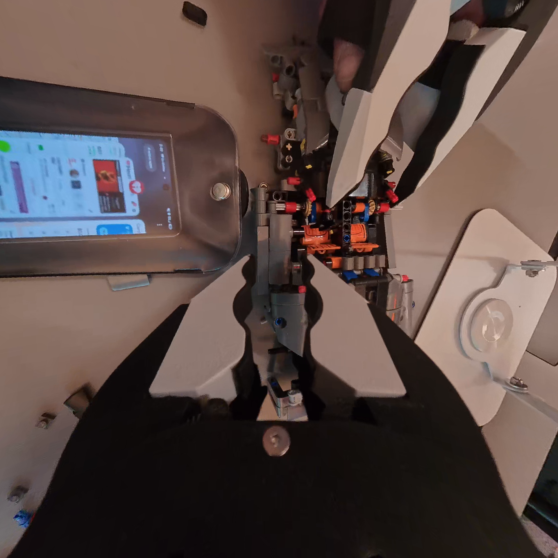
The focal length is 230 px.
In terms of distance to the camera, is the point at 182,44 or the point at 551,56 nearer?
the point at 182,44

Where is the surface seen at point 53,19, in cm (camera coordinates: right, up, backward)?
(-13.6, 15.6, -14.1)

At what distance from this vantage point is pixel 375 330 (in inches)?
3.21

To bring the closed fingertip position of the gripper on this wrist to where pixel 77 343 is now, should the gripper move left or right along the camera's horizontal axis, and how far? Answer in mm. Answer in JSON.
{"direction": "left", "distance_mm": 142}

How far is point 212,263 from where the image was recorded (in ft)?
0.557

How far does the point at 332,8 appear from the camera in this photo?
0.113m

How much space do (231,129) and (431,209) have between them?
20.3 centimetres

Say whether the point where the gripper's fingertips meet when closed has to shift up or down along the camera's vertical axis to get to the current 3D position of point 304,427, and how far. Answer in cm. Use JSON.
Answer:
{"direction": "down", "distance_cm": 4.7}

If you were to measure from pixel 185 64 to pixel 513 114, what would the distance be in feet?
1.074

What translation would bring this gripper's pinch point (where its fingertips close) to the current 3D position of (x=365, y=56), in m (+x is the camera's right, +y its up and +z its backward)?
(0.039, 0.087, 0.045)

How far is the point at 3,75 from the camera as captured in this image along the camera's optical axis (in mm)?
138

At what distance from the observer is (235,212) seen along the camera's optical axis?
164mm

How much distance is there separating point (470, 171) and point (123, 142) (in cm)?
31.2

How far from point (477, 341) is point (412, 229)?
14.8cm

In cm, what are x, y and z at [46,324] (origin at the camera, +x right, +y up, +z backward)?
(-15.6, -3.0, -15.8)

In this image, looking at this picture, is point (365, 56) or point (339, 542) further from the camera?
point (365, 56)

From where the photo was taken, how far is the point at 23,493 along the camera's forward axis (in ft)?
0.529

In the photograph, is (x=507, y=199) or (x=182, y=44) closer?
(x=182, y=44)

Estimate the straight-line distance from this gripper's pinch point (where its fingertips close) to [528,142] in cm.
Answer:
32.8

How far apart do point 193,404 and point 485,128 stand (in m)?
0.352

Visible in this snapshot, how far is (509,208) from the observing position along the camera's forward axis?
0.868 ft

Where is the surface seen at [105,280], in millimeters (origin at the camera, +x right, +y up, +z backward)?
(-121, -1, -164)

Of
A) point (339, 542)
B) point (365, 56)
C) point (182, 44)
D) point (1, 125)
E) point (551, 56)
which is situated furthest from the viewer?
point (551, 56)

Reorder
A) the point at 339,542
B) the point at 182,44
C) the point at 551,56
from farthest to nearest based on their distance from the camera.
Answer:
the point at 551,56 > the point at 182,44 > the point at 339,542

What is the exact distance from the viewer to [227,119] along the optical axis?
174 mm

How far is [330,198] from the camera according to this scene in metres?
0.154

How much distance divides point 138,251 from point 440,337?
29.7cm
